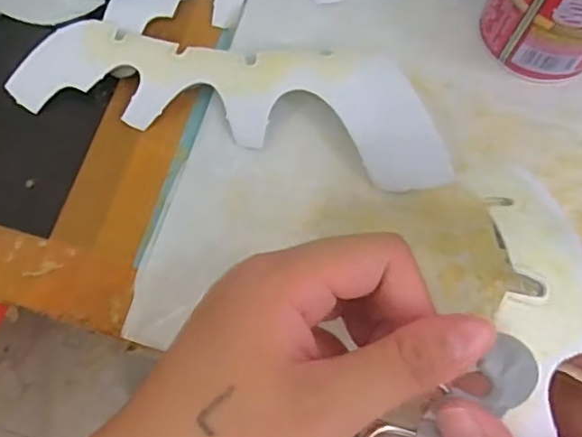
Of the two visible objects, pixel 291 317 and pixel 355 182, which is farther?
pixel 355 182

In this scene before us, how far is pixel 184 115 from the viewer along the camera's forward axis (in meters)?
0.31

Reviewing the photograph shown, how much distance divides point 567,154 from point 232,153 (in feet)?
0.55

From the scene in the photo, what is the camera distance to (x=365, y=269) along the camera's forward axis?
0.19 meters

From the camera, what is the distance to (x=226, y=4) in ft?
1.08

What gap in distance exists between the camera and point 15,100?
11.89 inches

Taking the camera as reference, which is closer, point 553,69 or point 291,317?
point 291,317

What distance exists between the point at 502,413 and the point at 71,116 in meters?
0.24

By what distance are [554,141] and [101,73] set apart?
0.23m

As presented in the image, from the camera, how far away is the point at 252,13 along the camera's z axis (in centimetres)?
32.7

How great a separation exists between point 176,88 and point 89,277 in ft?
0.34

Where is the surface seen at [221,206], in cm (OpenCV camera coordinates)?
(-3.3, -0.6, 28.8)

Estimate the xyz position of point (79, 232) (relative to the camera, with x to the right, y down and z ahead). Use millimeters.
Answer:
(-100, 7, 283)

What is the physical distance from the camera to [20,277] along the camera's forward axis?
0.896ft

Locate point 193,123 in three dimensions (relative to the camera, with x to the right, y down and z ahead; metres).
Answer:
(-0.049, -0.048, 0.304)

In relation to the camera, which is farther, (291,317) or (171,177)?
(171,177)

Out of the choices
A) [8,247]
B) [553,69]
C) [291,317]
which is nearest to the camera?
[291,317]

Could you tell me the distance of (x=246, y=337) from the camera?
0.18 metres

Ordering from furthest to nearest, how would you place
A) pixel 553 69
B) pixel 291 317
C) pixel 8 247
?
pixel 553 69 > pixel 8 247 > pixel 291 317

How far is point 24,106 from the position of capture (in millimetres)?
302

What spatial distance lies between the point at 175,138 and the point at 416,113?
118 mm

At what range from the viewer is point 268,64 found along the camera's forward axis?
0.31m

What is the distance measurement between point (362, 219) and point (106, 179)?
0.414ft
